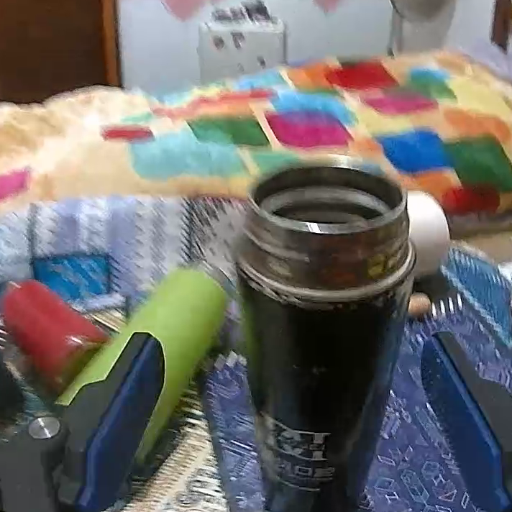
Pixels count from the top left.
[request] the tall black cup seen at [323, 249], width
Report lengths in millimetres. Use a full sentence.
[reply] The real-world width of the tall black cup seen at [323, 249] is close to 54 millimetres.
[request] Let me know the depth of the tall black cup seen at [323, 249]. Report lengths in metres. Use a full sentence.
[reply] From the lens, the tall black cup seen at [323, 249] is about 0.126 metres away.
